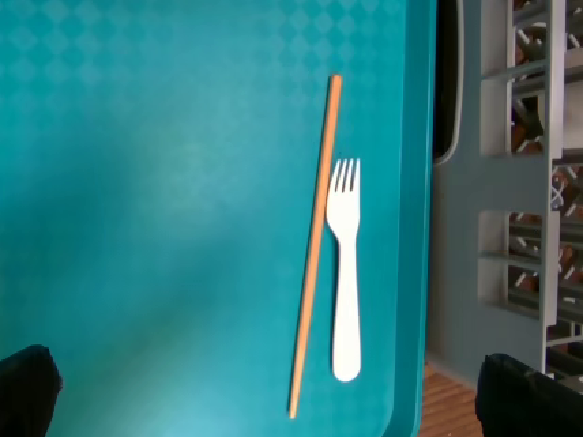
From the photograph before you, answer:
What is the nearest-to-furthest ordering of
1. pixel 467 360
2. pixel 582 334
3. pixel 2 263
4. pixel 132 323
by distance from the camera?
pixel 2 263 → pixel 132 323 → pixel 467 360 → pixel 582 334

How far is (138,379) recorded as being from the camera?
0.278 m

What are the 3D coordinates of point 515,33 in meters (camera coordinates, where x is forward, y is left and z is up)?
(0.277, -0.138, 0.114)

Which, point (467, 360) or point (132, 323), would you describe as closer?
point (132, 323)

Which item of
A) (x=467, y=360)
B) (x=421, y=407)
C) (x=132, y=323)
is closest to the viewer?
(x=132, y=323)

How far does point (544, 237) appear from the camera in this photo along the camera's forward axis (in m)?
0.254

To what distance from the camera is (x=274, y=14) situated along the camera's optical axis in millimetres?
290

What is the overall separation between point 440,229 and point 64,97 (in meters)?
0.266

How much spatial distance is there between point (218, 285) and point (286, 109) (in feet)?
0.413

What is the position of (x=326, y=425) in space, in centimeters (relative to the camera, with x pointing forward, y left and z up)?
(32.8, -2.5, -15.2)

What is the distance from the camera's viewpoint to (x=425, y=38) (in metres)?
0.317

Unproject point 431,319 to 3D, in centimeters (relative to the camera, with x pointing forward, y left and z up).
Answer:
(34.4, -10.6, -7.7)

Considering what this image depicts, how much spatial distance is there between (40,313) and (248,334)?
130mm

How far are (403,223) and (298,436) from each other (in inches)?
6.81

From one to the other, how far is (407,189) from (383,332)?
0.358ft

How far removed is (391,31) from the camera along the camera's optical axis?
0.320 m

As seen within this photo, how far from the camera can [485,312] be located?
295 millimetres

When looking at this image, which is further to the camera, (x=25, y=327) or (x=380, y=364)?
(x=380, y=364)

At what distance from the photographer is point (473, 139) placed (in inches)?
11.77

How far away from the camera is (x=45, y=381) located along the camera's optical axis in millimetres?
89

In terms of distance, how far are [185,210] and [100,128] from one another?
0.071 meters

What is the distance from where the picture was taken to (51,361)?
0.299 ft

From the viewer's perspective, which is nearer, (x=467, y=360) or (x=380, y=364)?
(x=467, y=360)
